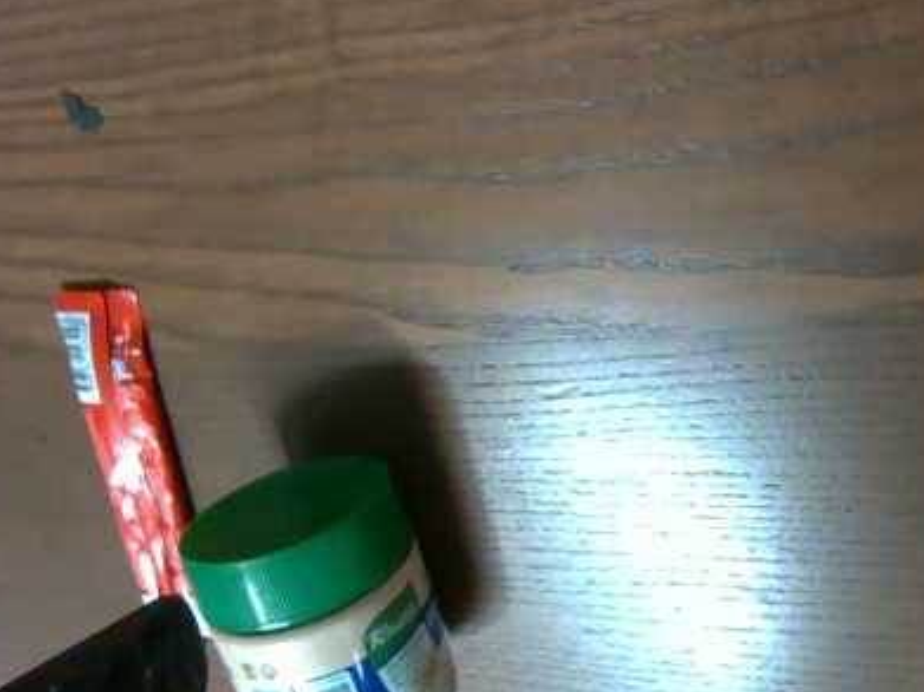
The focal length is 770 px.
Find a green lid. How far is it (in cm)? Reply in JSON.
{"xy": [301, 539], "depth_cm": 21.1}
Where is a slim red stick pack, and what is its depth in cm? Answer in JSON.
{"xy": [100, 322], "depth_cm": 26.6}
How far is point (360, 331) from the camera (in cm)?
24.6
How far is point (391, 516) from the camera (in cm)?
23.1
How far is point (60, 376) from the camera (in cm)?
28.8
